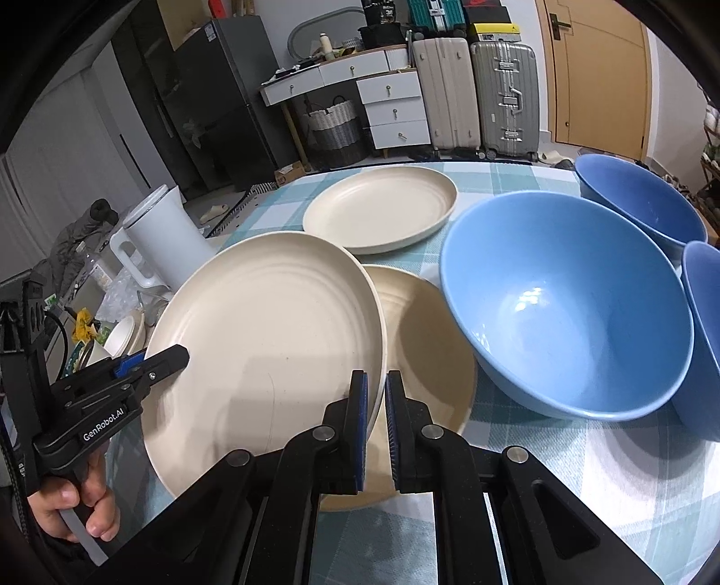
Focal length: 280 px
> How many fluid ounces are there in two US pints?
32 US fluid ounces
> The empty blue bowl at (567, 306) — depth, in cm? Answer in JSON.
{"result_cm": 20}
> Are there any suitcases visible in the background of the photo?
Yes, there are.
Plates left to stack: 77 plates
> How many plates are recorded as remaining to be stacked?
77 plates
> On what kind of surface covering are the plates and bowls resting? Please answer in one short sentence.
They are resting on a checked tablecloth.
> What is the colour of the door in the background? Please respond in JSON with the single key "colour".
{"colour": "light brown"}
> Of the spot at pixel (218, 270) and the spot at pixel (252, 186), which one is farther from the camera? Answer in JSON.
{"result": "spot at pixel (252, 186)"}
